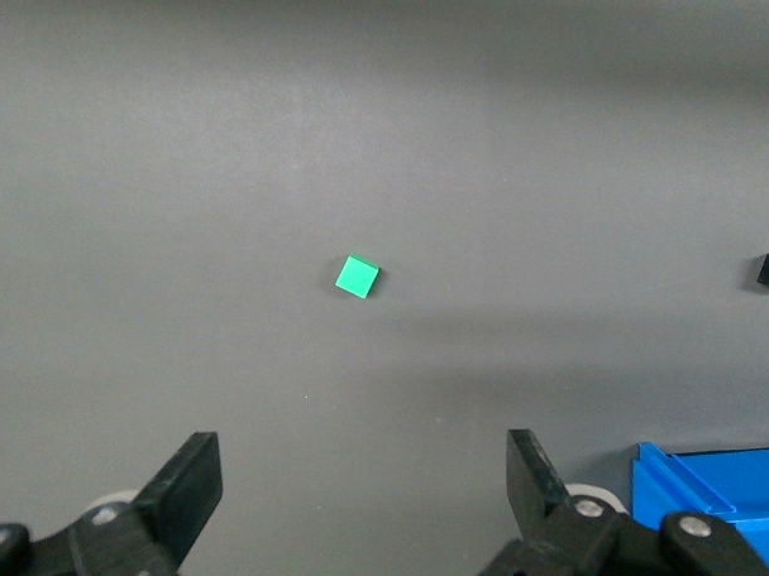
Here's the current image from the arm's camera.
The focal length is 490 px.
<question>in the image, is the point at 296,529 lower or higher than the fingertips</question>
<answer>The point at 296,529 is lower in the image.</answer>
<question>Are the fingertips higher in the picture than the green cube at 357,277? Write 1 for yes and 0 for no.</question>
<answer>0.</answer>
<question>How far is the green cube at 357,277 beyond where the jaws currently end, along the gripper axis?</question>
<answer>Still 39.1 centimetres.</answer>
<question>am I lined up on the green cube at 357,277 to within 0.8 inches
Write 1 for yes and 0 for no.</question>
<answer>0</answer>
